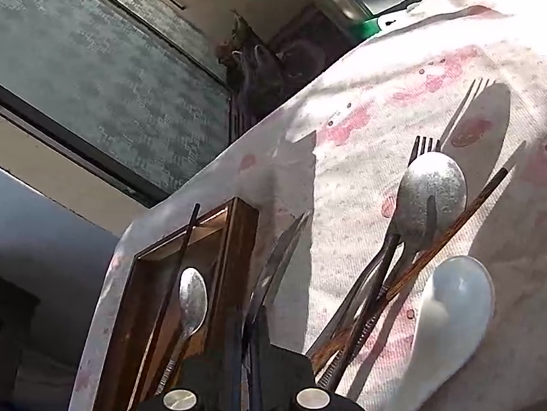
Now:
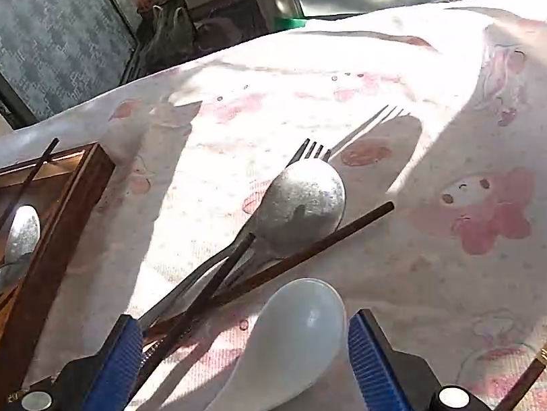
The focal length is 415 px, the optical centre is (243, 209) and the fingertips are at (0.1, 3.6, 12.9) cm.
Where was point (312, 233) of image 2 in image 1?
[446, 218]
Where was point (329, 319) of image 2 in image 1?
[478, 287]
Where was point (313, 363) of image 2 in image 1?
[474, 329]
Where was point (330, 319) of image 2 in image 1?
[479, 287]
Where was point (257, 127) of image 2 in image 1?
[371, 139]
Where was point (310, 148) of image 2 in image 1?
[422, 143]
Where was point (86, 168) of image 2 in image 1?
[234, 221]
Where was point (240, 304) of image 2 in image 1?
[402, 297]
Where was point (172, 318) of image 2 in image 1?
[348, 327]
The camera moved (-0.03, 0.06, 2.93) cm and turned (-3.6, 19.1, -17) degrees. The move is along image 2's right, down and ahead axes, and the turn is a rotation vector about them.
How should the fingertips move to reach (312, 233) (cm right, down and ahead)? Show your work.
Same point in image 1: (446, 218)
Lens distortion: too large to triangulate
Estimated depth ≈ 20.1 cm
Right of the camera = (x − centre x) × depth / focal length = (312 − 243) × 20.1 / 415 = 3.3 cm
Down from the camera = (y − centre y) × depth / focal length = (233 − 209) × 20.1 / 415 = 1.2 cm
Offset = (right, down, depth) − fingertips = (3.3, 1.2, 20.1) − (0.1, 3.6, 12.9) = (3.2, -2.4, 7.2) cm
Is that point where the fingertips would close? no
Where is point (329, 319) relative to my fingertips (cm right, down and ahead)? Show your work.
Same point in image 1: (478, 287)
Lens distortion: too large to triangulate
Estimated depth ≈ 15.6 cm
Right of the camera ≈ 3.4 cm
Down from the camera ≈ 4.3 cm
Offset = (right, down, depth) − fingertips = (3.4, 4.3, 15.6) − (0.1, 3.6, 12.9) = (3.3, 0.7, 2.7) cm
Is that point where the fingertips would close? no
